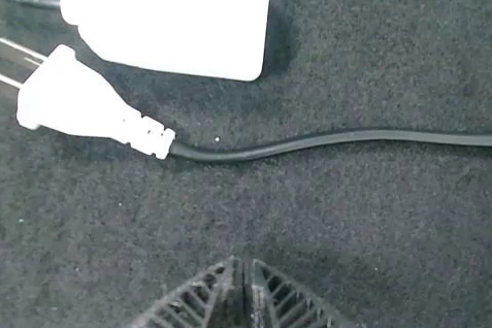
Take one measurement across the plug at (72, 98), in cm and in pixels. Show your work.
Actual size ≈ 2.0 cm
Endpoints: (65, 134), (80, 63)
Size in pixels = √((80 - 65)² + (134 - 63)²) = 73 px
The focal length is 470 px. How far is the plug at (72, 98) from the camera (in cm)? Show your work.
Distance from the camera = focal length × actual size / size in pixels = 470 × 2.0 / 73 = 12.9 cm
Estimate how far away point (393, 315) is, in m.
0.136
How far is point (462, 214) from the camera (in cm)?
14.1
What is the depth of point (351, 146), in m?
0.140
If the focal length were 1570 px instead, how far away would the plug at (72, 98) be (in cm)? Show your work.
Distance from the camera = focal length × actual size / size in pixels = 1570 × 2.0 / 73 = 43.0 cm
